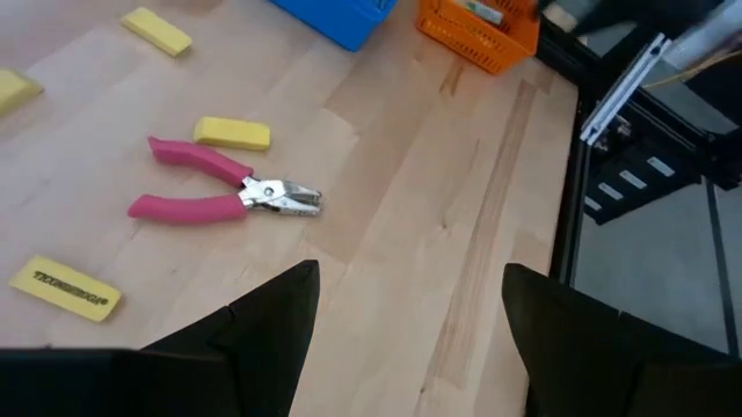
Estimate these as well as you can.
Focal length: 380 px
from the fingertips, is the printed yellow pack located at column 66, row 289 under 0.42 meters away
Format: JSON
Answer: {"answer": true}
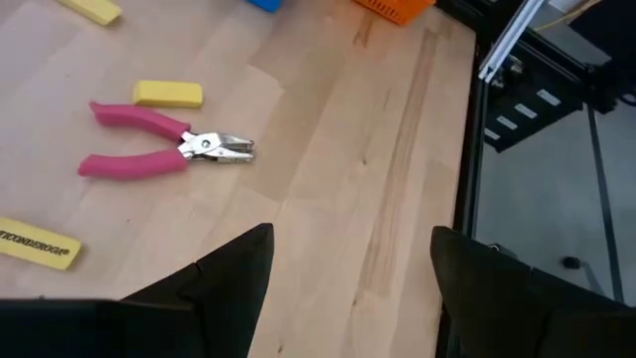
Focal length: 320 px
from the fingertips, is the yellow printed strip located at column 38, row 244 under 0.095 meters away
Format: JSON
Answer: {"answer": false}
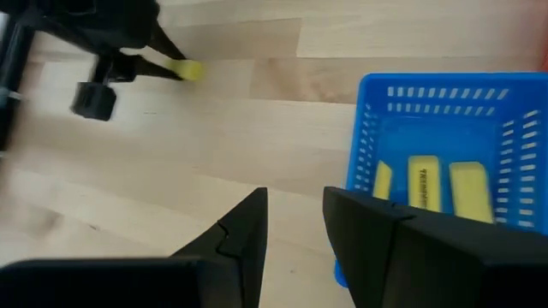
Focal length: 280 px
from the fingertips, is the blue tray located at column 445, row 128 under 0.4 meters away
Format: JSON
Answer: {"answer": true}
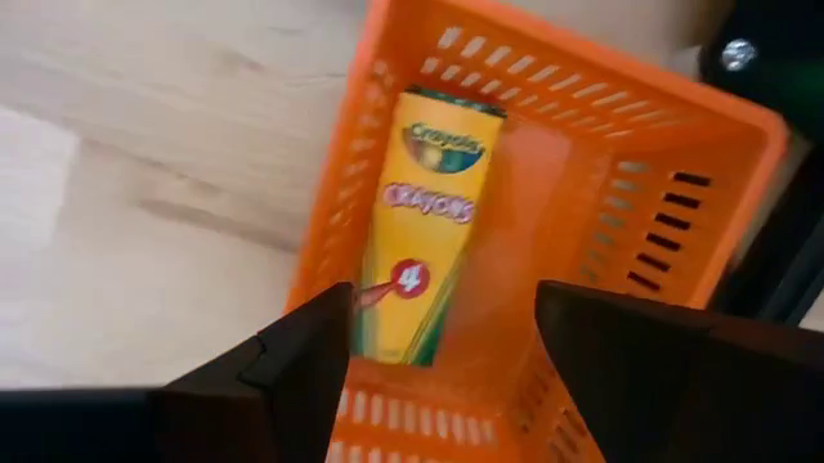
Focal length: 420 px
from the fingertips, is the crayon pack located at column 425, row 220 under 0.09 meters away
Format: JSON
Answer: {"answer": true}
